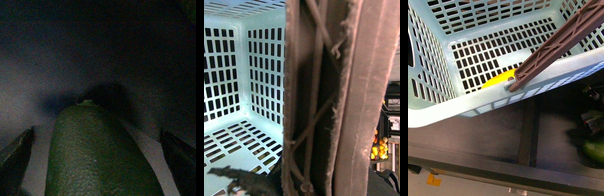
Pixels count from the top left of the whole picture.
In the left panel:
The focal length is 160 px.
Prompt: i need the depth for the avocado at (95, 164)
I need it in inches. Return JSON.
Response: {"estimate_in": 2.2}

